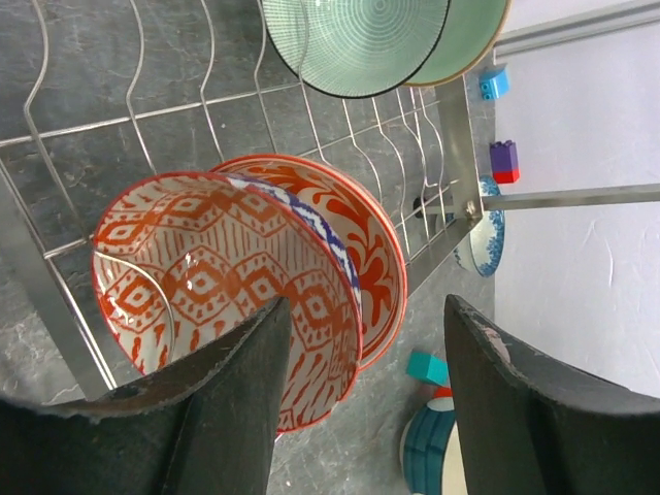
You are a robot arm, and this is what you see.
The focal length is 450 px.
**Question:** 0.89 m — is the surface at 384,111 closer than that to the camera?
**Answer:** Yes

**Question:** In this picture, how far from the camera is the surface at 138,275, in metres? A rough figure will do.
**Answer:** 0.21 m

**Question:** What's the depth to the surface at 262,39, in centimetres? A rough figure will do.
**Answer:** 31 cm

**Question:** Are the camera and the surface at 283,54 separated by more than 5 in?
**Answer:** Yes

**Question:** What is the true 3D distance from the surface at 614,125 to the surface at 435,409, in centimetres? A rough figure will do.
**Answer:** 49 cm

